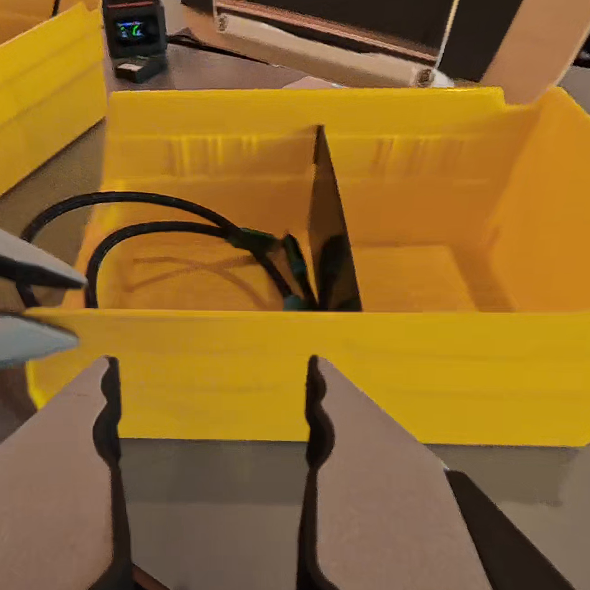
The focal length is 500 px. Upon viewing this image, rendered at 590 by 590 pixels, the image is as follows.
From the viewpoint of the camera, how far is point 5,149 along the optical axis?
1.399 ft

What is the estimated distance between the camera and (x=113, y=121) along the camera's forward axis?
0.349 metres

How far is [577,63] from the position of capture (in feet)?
6.613

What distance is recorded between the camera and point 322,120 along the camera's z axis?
1.212 ft

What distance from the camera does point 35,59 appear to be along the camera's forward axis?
0.439 m

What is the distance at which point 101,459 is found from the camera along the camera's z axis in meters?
0.084

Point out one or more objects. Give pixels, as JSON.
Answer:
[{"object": "black divider", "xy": [332, 229]}, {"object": "bin", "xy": [361, 378]}]

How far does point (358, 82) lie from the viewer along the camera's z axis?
449 millimetres
